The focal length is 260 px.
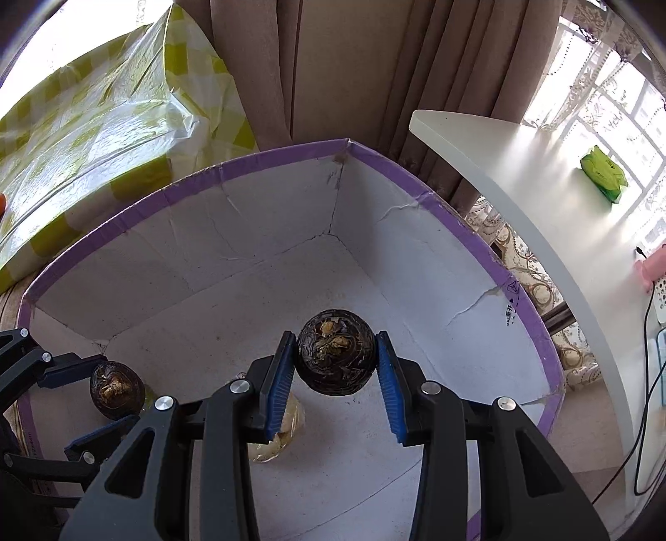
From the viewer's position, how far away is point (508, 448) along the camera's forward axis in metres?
0.046

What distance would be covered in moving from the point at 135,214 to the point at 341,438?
22.4 centimetres

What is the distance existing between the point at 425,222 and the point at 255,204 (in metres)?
0.129

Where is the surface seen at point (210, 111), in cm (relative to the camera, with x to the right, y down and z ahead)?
(-16.2, -21.4, 25.4)

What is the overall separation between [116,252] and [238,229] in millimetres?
104

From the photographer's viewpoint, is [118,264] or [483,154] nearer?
[118,264]

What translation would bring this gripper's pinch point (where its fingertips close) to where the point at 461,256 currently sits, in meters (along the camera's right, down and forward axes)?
(0.085, -0.050, 0.030)

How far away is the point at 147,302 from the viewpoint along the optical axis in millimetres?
188

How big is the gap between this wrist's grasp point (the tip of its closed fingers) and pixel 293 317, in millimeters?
102

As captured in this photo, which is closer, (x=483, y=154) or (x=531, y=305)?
(x=531, y=305)

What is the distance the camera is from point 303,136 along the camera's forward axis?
60.6cm

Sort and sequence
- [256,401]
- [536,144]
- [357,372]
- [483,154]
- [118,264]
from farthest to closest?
1. [536,144]
2. [483,154]
3. [118,264]
4. [357,372]
5. [256,401]

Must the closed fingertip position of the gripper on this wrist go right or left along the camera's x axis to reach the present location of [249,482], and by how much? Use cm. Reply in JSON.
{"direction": "left", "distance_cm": 2.3}

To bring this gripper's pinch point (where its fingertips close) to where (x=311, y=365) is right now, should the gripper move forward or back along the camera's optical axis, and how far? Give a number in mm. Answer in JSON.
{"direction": "back", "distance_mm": 22}

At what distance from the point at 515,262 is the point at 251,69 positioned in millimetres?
1019

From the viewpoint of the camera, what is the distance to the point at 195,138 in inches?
7.34

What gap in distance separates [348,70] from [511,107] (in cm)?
39.4

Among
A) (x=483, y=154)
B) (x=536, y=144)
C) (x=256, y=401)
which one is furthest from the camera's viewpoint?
(x=536, y=144)

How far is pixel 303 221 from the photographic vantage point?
0.783ft

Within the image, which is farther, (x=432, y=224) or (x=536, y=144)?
(x=536, y=144)

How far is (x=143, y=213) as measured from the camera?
0.438 feet

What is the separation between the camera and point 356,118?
633 mm

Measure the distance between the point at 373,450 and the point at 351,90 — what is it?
731mm

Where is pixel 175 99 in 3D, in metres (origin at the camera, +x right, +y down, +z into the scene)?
(-0.191, -0.212, 0.208)

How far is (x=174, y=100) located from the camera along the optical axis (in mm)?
210

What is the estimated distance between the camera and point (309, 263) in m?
0.253

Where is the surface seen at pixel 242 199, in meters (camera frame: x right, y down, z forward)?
(-0.070, -0.058, 0.179)
